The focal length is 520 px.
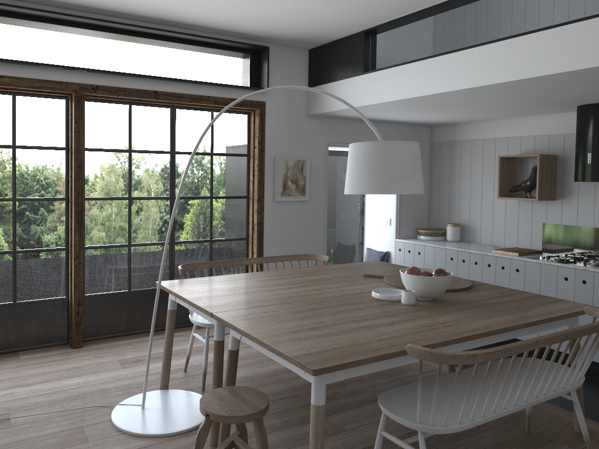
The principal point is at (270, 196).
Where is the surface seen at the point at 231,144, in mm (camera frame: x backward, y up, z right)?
(-5248, 535, -385)

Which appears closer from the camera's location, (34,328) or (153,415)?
(153,415)

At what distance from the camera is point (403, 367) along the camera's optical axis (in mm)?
4061

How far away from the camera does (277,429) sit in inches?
119

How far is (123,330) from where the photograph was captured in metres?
4.76

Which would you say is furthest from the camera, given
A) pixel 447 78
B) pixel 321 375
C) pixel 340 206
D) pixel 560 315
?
pixel 340 206

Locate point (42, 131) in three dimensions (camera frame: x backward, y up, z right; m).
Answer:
(-4.34, 0.55, -1.91)

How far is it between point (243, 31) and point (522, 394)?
3743 millimetres

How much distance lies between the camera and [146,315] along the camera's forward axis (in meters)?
4.87

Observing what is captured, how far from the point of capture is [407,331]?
8.12 feet

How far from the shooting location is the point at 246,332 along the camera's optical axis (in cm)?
243

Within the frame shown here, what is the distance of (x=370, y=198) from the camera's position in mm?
6659

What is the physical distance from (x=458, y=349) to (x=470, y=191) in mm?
3877

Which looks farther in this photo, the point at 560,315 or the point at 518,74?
the point at 518,74

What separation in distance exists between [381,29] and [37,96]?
3.03 metres

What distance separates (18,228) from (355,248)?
4048 millimetres

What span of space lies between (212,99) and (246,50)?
71 centimetres

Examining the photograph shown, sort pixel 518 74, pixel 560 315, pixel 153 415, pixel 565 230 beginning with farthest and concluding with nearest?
pixel 565 230, pixel 518 74, pixel 153 415, pixel 560 315

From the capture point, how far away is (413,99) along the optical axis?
172 inches

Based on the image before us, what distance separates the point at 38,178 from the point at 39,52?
41.0 inches

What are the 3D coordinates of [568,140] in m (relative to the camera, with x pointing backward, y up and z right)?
(-5.04, 0.55, 2.92)

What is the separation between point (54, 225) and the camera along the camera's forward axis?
4.42 meters

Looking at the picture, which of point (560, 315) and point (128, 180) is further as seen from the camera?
point (128, 180)
